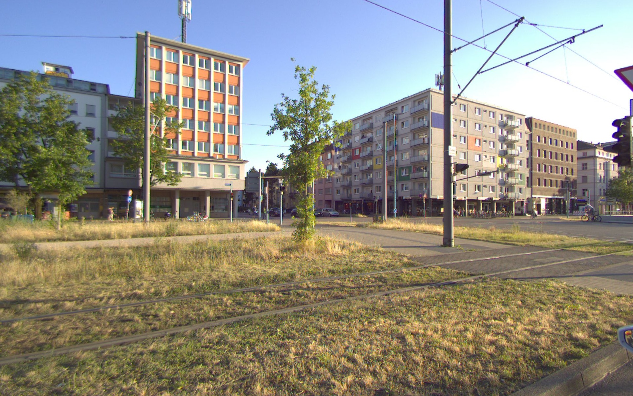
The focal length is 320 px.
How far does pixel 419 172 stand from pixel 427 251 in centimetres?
4750

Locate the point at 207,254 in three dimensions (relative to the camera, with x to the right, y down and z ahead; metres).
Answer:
(-3.31, 1.54, 9.60)

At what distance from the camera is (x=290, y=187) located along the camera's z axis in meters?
10.2

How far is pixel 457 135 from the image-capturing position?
58.7 meters

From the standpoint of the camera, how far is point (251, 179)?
41298 mm

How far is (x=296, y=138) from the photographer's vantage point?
1058 centimetres

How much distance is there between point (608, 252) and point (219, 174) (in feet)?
141

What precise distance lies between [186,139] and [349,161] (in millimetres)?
40149

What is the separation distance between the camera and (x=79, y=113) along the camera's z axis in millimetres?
43505

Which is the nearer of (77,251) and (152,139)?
(77,251)

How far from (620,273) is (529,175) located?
75.4 meters

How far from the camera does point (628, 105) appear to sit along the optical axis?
7536mm

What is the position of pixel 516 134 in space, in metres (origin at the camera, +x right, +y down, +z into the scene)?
(41.94, -13.39, 68.83)

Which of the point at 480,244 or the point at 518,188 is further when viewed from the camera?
the point at 518,188

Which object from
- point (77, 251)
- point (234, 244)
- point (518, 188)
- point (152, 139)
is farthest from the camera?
point (518, 188)

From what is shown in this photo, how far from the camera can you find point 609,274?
6.95 metres

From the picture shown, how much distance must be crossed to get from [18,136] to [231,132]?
23.1 meters

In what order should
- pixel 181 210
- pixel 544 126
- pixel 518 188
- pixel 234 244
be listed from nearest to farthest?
pixel 234 244
pixel 181 210
pixel 518 188
pixel 544 126

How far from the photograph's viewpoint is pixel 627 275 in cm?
682

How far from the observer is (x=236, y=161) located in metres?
47.2

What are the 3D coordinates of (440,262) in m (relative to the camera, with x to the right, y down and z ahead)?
(3.21, 1.56, 8.57)

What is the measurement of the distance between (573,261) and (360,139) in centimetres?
6300

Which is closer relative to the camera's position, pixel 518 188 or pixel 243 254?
pixel 243 254
